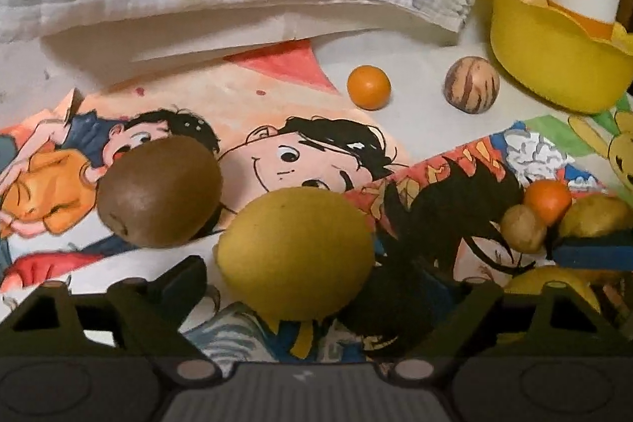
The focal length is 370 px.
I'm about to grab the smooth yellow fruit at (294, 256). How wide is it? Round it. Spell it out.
Five centimetres

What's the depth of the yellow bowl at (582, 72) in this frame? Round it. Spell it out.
Twenty-seven centimetres

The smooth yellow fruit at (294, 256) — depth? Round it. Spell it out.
Thirteen centimetres

